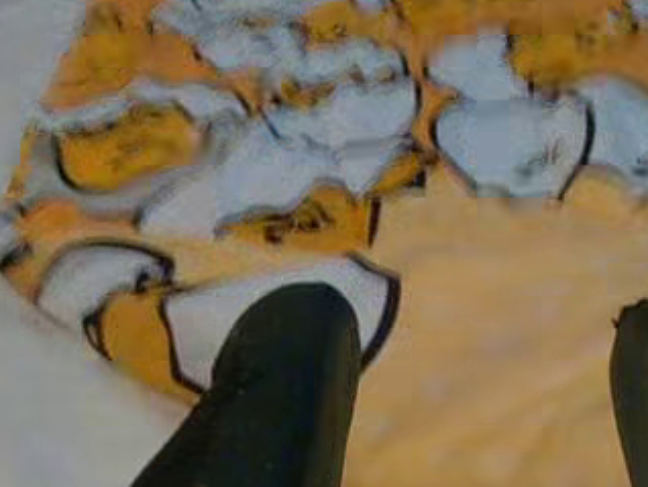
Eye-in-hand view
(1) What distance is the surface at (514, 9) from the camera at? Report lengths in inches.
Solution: The surface at (514, 9) sits about 27.8 in away.
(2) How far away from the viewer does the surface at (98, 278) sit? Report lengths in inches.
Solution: Somewhere near 17.4 in.
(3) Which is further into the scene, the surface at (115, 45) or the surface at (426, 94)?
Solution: It would be the surface at (115, 45).
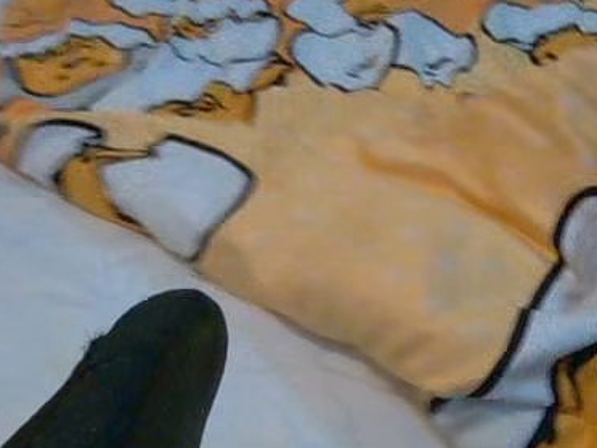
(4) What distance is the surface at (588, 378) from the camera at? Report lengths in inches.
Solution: The surface at (588, 378) sits about 10.7 in away.
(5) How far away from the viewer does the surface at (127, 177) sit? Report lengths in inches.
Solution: Somewhere near 17.5 in.
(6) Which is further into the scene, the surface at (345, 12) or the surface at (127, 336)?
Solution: It would be the surface at (345, 12).
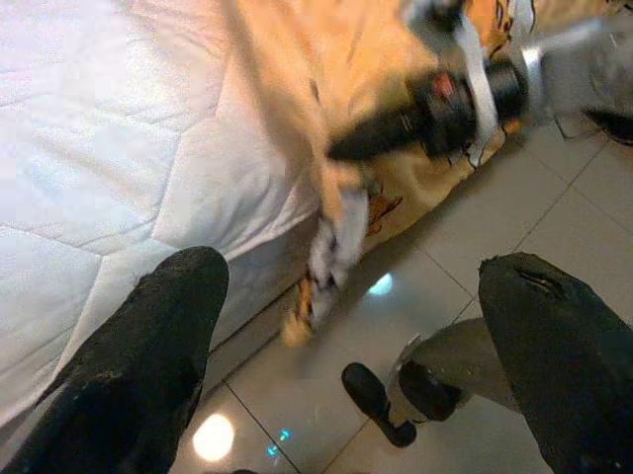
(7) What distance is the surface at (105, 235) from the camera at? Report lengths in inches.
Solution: The surface at (105, 235) sits about 11.0 in away.
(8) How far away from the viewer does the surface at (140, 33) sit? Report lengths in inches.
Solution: Somewhere near 13.2 in.
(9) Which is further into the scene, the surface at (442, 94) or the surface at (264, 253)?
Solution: It would be the surface at (264, 253).
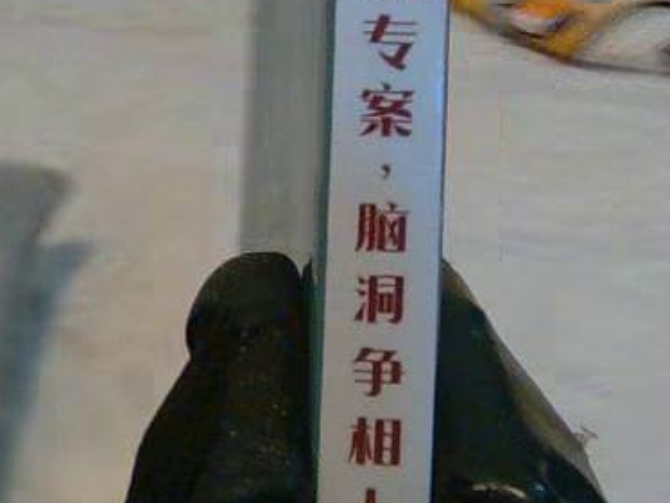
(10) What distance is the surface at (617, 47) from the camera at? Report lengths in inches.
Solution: The surface at (617, 47) sits about 21.7 in away.
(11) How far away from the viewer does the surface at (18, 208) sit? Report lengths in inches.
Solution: Somewhere near 13.5 in.
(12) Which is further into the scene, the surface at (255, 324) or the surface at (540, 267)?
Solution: It would be the surface at (540, 267).
